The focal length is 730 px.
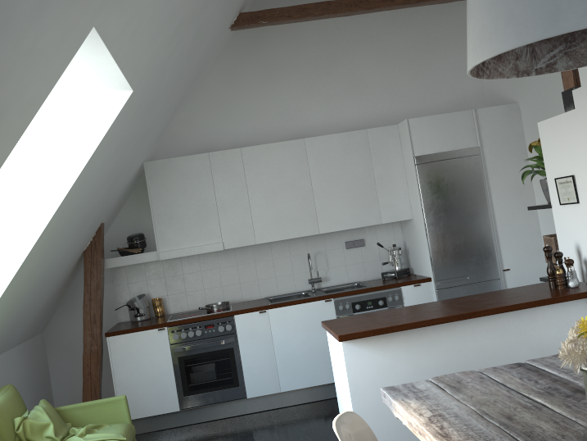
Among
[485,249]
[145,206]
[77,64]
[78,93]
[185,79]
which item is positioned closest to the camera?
[77,64]

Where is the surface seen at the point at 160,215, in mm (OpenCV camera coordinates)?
(-1218, -42, 6623)

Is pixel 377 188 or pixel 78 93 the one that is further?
pixel 377 188

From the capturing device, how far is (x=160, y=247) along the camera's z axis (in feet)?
21.7

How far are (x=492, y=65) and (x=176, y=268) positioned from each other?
5062 millimetres

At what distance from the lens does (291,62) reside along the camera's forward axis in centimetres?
724

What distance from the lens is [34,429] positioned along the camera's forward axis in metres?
4.51

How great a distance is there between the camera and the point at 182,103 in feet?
22.3

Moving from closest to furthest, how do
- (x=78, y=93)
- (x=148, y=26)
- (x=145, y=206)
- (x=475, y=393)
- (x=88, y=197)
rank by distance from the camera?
(x=475, y=393) → (x=148, y=26) → (x=78, y=93) → (x=88, y=197) → (x=145, y=206)

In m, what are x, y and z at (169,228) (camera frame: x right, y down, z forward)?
(-1.13, 0.07, 6.63)

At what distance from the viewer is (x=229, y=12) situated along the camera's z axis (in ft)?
20.7

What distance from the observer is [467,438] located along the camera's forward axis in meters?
2.41

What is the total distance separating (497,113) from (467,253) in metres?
1.32

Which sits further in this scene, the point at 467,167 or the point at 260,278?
the point at 260,278

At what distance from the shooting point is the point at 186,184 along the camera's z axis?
21.8 feet

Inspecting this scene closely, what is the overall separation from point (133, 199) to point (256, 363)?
2.02 m

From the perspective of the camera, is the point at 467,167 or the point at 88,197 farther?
the point at 467,167

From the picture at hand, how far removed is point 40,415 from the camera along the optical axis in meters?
4.61

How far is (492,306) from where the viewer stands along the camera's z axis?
4.29m

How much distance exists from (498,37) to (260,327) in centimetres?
468

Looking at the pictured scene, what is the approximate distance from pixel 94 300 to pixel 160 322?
1.99ft

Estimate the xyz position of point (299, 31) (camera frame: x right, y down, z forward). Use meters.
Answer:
(0.06, -1.90, 7.26)

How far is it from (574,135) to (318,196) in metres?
2.75
